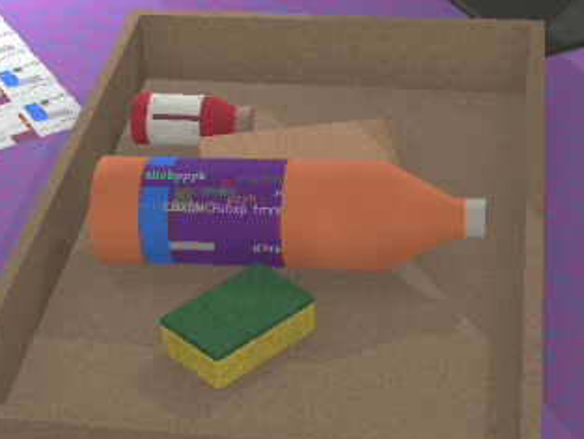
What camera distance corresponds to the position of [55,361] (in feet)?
3.782

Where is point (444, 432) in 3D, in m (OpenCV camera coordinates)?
(0.108, 0.151, 1.078)

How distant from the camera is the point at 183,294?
4.001 feet

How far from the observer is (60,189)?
1.231 meters

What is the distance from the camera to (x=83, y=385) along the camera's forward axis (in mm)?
1128

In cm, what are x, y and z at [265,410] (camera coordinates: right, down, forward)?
(-1.9, 13.9, 110.2)

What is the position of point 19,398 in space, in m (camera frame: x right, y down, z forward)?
(-0.204, 0.134, 1.118)

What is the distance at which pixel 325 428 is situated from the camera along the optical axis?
3.556ft

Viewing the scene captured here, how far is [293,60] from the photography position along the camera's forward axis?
1.482 metres

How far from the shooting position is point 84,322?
46.94 inches

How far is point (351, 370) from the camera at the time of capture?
3.727ft

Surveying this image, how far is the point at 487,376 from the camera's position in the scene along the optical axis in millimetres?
1127

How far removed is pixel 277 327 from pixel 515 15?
58.8 cm
